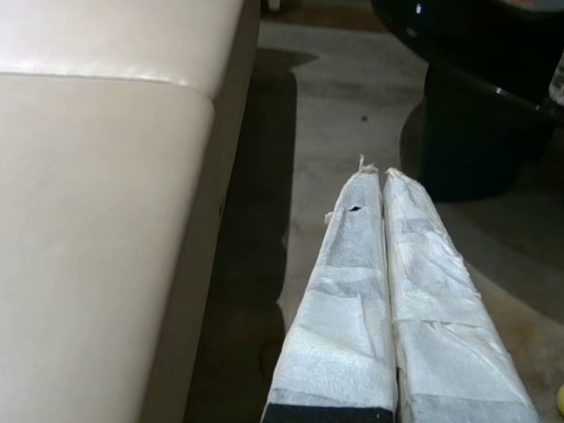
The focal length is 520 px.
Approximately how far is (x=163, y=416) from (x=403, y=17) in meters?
0.728

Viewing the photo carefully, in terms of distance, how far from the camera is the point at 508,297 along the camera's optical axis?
97.2 centimetres

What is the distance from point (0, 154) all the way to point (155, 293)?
0.239 m

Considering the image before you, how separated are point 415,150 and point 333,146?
0.217 m

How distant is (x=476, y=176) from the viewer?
1112 mm

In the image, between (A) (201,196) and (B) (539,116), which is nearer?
(A) (201,196)

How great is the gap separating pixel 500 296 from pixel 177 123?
2.338 feet

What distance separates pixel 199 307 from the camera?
65.0 cm

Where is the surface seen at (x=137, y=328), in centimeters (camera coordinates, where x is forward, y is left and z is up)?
(39.6, 10.7, -8.8)

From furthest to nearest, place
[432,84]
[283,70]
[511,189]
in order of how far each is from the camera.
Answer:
[283,70]
[511,189]
[432,84]

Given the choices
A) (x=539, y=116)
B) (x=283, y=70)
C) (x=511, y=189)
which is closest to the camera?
(x=539, y=116)

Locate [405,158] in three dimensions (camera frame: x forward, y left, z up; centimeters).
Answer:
(128.9, -31.8, 13.3)

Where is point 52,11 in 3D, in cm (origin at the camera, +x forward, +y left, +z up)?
(80.4, 34.1, 30.0)

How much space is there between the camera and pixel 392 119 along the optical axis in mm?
1433

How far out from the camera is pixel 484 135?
101.5 centimetres

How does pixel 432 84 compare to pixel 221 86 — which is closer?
pixel 221 86

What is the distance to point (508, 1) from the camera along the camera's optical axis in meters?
0.975

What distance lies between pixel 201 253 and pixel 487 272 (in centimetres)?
65.4

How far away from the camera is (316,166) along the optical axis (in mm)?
1253

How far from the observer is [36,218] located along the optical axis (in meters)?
0.466

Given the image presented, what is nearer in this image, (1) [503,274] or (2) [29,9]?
(2) [29,9]

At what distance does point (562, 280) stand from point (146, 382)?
3.042 ft

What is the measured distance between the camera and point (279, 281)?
98.4cm
